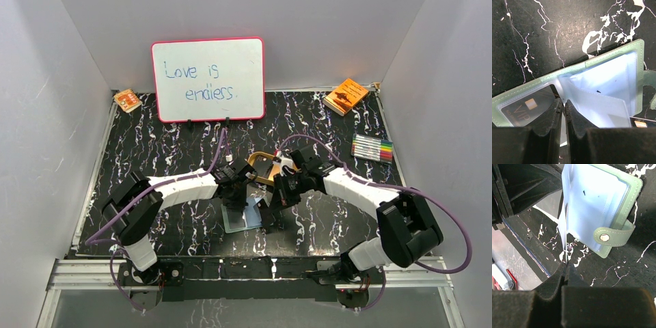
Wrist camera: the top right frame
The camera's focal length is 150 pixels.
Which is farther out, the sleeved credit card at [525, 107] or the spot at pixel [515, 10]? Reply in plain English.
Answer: The sleeved credit card at [525, 107] lies farther out.
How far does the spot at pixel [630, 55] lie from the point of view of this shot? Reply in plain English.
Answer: 14.5 cm.
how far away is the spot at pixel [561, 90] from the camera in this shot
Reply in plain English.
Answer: About 14.3 cm.
